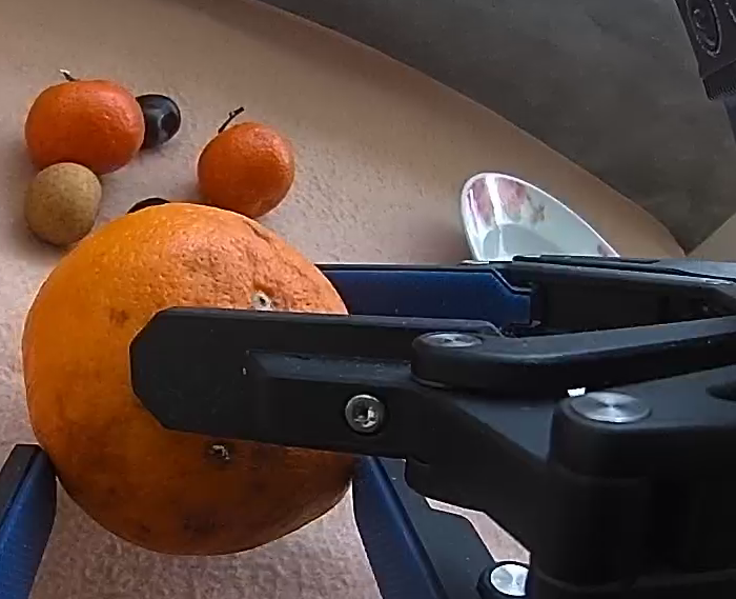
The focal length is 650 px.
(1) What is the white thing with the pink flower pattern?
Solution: A floral dish
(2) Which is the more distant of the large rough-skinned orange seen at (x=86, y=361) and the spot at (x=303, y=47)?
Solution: The spot at (x=303, y=47)
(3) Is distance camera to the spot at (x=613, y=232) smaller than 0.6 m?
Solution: Yes
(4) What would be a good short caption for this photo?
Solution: Robot gripper with assorted fruit
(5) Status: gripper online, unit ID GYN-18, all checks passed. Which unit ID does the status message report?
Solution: GYN-18
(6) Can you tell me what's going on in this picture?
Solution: A black and blue gripper is at a large orange with dark blemishes, with smaller fruits and a floral-patterned dish on the pale surface behind it.
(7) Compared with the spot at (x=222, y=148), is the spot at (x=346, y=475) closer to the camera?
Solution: Yes
